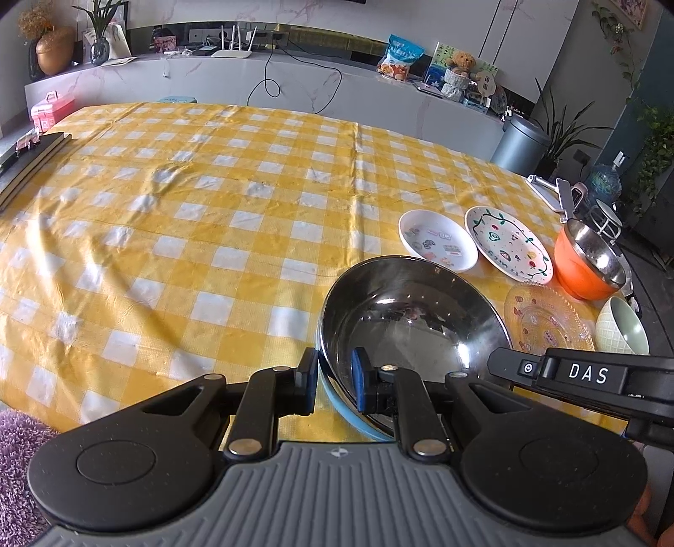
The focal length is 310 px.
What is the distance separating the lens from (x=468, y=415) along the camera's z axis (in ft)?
0.239

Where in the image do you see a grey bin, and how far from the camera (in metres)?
[520,145], 1.283 metres

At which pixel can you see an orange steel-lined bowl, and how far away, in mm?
[587,261], 300 mm

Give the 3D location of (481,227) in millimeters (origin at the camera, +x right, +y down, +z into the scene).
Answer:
(192, -71, 387)

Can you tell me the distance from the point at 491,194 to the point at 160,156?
20.68 inches

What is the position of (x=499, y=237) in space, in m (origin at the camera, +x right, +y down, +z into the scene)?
(0.219, -0.060, 0.385)

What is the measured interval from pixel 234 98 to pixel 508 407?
1.678m

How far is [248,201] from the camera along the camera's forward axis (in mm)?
327

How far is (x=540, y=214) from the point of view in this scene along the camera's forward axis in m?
0.494

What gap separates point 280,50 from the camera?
134.1 cm

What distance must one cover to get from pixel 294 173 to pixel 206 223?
0.142 metres

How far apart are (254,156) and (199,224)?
15.5cm

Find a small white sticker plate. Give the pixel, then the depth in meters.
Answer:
(438,240), 0.348 meters

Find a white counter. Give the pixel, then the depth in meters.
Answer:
(294, 80), 1.288 meters

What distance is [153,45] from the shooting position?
1237mm

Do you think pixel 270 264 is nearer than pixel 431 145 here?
Yes

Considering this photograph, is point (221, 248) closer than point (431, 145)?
Yes

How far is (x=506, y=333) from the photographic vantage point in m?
0.183

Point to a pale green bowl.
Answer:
(623, 332)

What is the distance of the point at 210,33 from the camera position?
4.009 ft

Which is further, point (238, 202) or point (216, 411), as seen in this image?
point (238, 202)

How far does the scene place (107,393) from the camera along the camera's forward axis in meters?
0.167

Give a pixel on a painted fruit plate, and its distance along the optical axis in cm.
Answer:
(508,244), 37.9 cm
